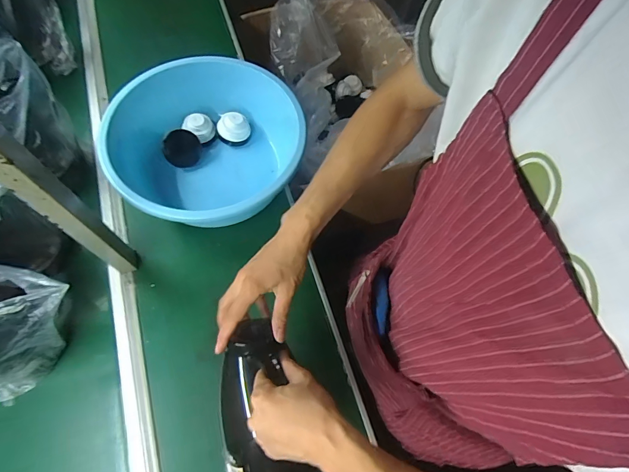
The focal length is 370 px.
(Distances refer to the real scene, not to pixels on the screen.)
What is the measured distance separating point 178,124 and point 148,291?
356mm

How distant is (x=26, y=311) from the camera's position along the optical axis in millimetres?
473

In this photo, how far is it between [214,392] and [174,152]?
48.8cm

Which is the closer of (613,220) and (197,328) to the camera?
(613,220)

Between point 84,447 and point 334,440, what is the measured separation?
1.523 ft

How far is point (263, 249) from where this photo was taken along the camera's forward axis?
18.84 inches

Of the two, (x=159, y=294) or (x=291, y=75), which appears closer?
(x=159, y=294)

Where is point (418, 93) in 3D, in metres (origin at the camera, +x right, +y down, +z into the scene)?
(0.112, -0.154, 0.401)

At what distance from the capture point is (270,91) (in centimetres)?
74.2

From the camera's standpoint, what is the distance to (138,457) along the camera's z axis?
0.572 meters

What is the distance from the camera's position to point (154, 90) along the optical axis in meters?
0.735

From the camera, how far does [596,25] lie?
0.182 metres

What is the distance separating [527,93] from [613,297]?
4.87 inches

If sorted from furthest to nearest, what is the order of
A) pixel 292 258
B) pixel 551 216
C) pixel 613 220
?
pixel 292 258 > pixel 551 216 > pixel 613 220

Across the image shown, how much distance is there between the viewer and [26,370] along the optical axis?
576mm

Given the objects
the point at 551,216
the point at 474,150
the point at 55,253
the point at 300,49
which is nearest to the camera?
the point at 551,216

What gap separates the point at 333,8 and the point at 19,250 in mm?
953

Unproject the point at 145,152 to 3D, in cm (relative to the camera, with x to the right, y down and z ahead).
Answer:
(-34.5, -17.1, 76.2)

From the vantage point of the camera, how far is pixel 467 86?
274 millimetres

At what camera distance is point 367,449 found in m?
0.345

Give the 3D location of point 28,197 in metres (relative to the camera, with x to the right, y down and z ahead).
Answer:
(-0.339, -0.046, 0.443)

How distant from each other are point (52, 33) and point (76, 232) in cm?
56.8

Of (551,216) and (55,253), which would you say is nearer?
(551,216)
